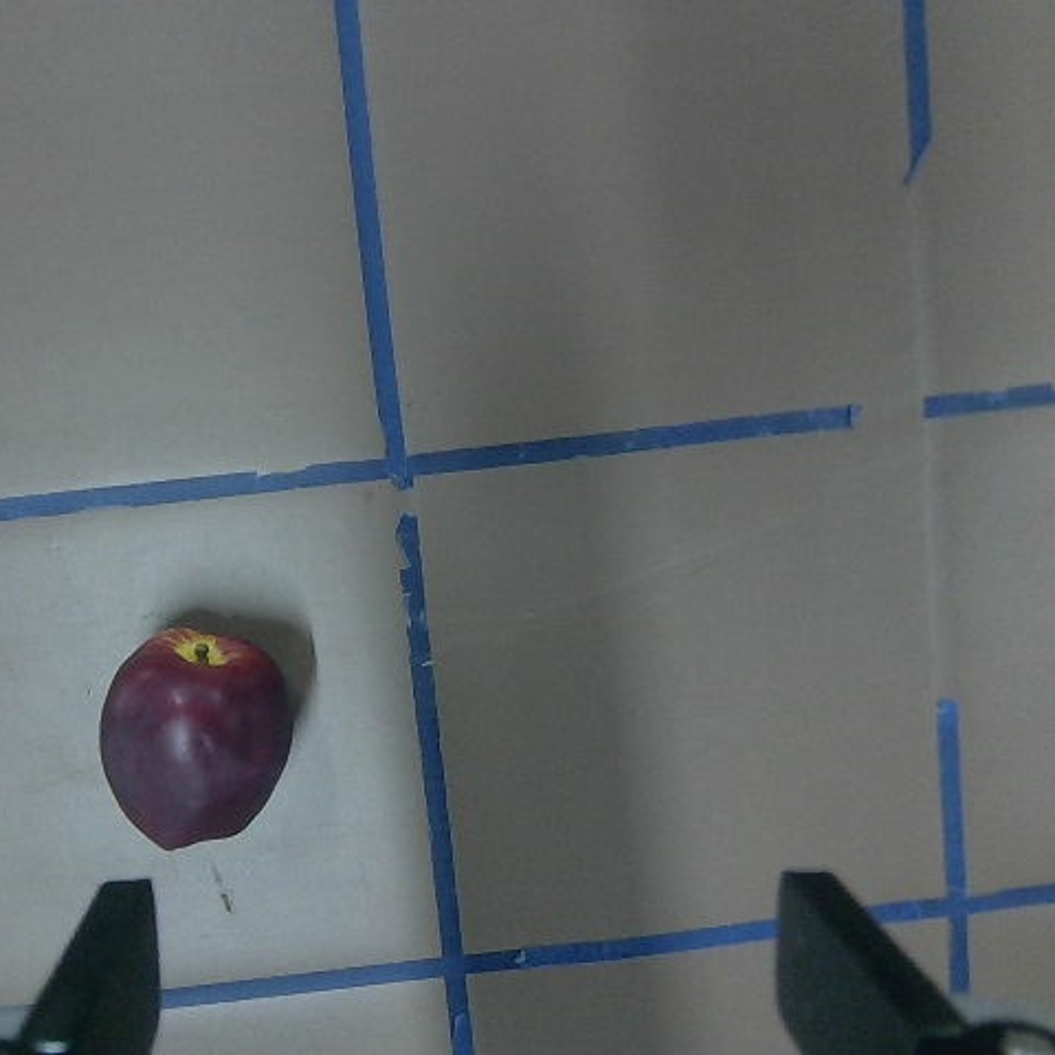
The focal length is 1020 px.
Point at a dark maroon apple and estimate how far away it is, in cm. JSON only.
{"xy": [196, 719], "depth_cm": 39.8}
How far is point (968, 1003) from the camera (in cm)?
48.9
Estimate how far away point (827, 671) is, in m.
0.469
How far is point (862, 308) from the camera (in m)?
0.449
